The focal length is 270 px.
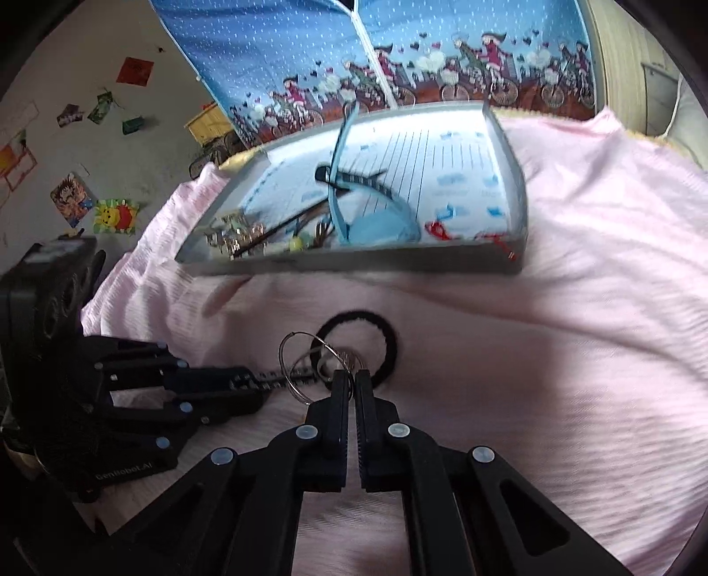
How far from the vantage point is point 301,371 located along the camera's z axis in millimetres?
164

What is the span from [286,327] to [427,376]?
0.340ft

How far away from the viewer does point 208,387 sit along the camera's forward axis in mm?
151

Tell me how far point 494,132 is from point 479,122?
0.202ft

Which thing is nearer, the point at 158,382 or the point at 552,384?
the point at 552,384

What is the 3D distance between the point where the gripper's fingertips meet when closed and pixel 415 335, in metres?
0.043

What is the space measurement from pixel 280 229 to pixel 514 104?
898mm

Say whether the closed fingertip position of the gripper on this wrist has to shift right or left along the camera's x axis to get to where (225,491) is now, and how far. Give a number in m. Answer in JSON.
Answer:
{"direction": "left", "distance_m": 0.033}

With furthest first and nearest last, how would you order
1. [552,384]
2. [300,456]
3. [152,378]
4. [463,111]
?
[463,111] > [152,378] > [552,384] > [300,456]

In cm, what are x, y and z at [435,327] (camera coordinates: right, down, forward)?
(4.6, 1.0, 14.1)

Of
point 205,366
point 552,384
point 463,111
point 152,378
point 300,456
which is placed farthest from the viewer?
point 463,111

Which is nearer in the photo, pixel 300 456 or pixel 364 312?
pixel 300 456

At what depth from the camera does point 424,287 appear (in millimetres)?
160

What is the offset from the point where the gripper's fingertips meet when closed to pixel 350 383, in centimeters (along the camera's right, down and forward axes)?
(-0.1, -0.4, -1.2)

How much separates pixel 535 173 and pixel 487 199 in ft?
0.176

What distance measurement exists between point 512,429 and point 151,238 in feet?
1.760

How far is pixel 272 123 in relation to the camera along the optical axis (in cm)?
93.3

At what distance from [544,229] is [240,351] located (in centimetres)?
23.1

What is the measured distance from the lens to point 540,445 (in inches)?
3.29

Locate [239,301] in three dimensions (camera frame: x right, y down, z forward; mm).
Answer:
(-96, -7, 224)

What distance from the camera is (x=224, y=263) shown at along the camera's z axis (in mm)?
231

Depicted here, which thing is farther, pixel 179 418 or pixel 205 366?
pixel 205 366

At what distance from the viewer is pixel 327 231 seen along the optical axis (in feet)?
0.690

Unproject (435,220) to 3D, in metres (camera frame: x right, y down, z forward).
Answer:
(0.064, -0.066, 0.191)

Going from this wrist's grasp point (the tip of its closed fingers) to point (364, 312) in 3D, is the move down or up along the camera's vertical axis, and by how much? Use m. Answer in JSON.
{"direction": "up", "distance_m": 0.034}

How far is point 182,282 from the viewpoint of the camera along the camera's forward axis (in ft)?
0.930

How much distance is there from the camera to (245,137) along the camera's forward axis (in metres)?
1.040
